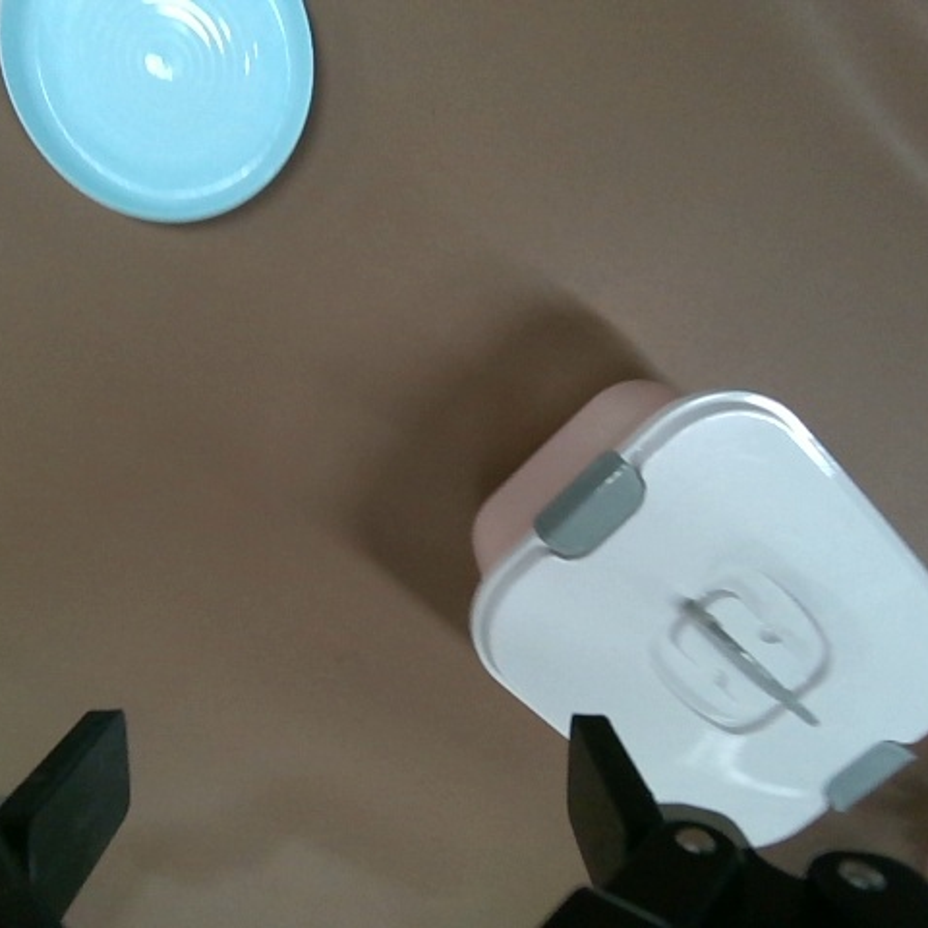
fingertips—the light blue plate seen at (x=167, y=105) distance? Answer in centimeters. 44.1
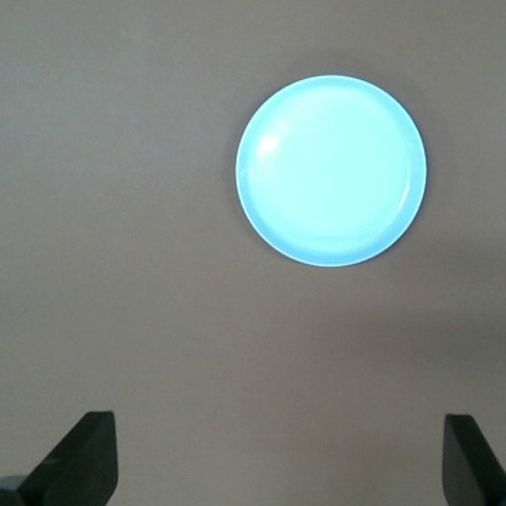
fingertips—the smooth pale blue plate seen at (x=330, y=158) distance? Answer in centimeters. 41.3
